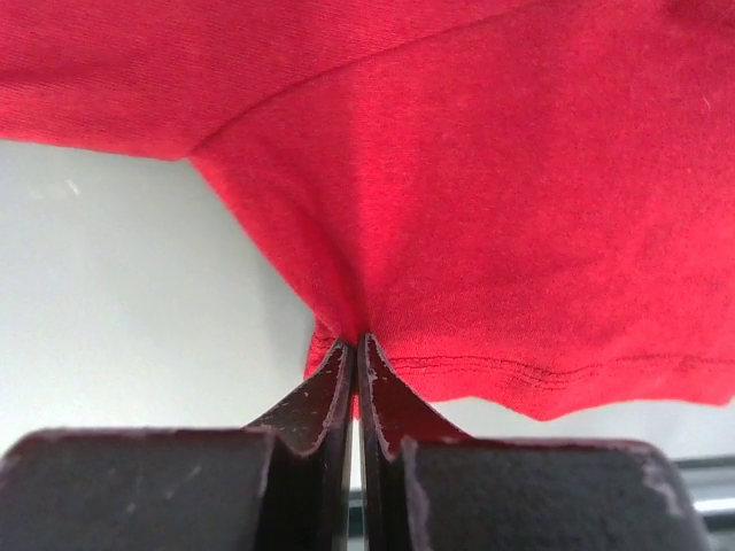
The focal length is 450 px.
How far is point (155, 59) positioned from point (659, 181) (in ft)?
0.474

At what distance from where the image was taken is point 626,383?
17.2cm

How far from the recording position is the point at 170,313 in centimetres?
14.4

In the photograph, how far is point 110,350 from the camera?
15.0 cm

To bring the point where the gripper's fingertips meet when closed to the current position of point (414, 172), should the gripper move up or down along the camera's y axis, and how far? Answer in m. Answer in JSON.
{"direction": "up", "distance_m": 0.051}

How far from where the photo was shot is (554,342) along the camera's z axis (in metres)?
0.155

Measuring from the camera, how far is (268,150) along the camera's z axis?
12.2 cm

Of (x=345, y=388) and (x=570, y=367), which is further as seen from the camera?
(x=570, y=367)

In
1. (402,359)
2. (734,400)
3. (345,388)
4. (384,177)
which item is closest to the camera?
(345,388)

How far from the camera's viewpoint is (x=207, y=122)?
0.117 metres

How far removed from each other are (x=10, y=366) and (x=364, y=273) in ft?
0.405

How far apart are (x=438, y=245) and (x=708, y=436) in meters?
0.177

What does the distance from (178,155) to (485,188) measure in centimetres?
8.7

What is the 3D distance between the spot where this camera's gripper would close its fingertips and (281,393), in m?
0.041

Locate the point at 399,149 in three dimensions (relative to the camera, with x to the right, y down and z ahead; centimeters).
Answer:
(0.9, -3.7, 12.7)

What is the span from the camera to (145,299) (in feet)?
0.460

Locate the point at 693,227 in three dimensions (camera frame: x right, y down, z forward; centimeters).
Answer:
(10.5, -1.7, 14.4)

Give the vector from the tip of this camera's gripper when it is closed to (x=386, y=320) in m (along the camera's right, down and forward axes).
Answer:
(0.010, -0.007, -0.002)

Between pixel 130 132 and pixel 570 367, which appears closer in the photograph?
pixel 130 132

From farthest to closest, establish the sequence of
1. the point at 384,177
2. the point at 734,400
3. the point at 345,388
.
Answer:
the point at 734,400
the point at 384,177
the point at 345,388

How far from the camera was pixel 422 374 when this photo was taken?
0.158m

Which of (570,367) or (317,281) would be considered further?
(570,367)

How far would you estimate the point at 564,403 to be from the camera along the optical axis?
0.169 metres

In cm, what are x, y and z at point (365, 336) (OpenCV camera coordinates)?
(0.0, 1.8, 13.7)

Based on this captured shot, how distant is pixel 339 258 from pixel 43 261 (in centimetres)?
8.7

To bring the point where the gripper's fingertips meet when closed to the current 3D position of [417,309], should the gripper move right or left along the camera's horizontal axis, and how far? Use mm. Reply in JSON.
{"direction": "right", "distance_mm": 20}

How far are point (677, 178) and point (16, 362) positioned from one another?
220 millimetres
